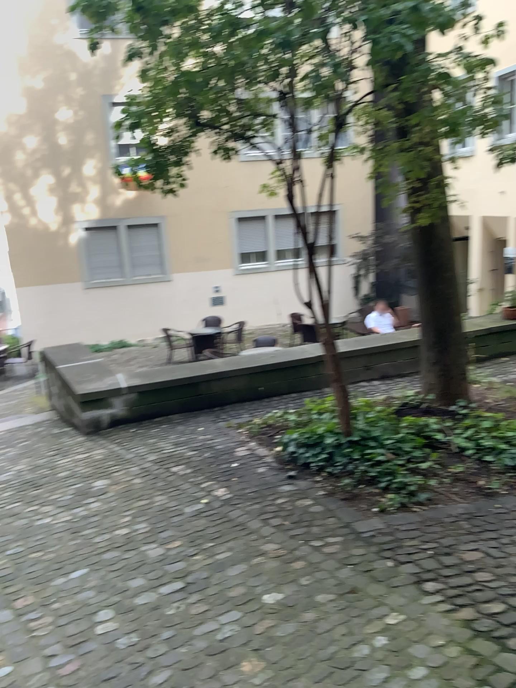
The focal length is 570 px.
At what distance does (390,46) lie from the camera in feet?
8.60

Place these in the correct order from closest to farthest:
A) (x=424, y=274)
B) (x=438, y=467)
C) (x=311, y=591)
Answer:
(x=311, y=591) → (x=438, y=467) → (x=424, y=274)

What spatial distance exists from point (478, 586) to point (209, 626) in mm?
1163

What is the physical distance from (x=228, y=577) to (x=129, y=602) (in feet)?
1.50

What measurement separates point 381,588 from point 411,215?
2.95m

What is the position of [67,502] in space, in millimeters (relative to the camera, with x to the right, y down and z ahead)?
(-1249, 1094, 3779)

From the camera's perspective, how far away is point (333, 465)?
153 inches

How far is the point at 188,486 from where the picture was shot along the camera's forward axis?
385cm

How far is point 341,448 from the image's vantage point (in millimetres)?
4004

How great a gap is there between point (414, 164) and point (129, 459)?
3070 mm

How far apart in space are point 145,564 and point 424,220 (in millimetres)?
3217

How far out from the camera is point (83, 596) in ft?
8.63

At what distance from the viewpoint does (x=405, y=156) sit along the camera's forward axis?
391cm

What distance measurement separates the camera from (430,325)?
4641 mm

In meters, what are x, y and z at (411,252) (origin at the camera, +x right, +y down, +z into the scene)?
(1.26, -0.68, 4.68)

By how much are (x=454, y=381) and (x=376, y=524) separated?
2061mm

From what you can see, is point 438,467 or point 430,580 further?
point 438,467

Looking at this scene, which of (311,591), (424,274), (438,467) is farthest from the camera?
(424,274)

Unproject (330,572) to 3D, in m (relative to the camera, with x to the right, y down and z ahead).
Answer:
(0.34, 1.09, 2.66)

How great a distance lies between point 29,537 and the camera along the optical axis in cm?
331

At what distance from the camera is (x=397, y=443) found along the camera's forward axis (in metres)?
4.04

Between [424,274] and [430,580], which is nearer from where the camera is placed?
[430,580]
